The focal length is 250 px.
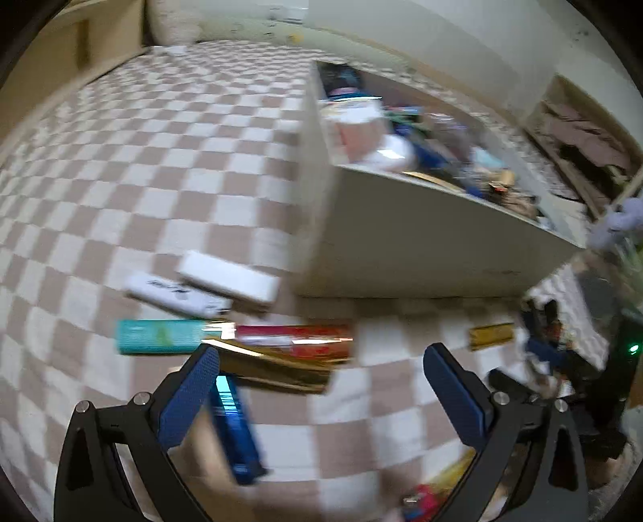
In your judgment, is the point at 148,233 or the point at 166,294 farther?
the point at 148,233

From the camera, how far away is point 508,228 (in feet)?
0.401

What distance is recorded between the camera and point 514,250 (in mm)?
146

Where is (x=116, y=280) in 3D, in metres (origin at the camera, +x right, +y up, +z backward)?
(-0.151, -0.003, -0.138)

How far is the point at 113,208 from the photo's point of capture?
166 mm

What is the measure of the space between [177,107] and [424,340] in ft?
1.485

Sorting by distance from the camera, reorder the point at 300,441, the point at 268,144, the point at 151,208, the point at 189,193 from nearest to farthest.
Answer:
the point at 300,441, the point at 151,208, the point at 189,193, the point at 268,144

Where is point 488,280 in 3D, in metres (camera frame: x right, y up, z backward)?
(0.155, -0.004, -0.189)

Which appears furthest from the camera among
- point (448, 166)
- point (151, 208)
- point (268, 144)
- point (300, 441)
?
point (268, 144)

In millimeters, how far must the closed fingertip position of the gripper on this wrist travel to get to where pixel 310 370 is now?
24

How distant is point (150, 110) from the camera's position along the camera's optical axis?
10.09 inches

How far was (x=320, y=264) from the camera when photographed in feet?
0.480

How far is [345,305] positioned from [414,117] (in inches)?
6.56

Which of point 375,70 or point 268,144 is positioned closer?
point 268,144

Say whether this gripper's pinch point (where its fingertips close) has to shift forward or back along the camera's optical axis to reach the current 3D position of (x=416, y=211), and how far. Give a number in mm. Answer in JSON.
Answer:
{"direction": "back", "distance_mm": 21}

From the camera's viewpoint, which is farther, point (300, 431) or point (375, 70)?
point (375, 70)

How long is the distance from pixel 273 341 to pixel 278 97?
41.1 centimetres

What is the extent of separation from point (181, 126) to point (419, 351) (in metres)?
0.384

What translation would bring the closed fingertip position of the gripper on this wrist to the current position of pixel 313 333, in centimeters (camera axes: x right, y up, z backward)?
(-0.4, -0.2, -2.5)

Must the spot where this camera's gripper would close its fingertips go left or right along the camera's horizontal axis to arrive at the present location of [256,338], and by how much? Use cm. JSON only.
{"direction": "left", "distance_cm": 3.8}

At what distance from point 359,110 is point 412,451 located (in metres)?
0.227

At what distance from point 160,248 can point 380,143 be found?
0.174 m

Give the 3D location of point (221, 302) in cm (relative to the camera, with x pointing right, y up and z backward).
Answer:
(-6.3, -1.8, -14.9)

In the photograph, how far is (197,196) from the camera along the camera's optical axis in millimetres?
202

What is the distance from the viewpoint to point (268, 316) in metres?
0.166

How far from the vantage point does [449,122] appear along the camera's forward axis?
15.1 cm

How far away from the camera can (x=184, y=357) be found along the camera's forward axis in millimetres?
132
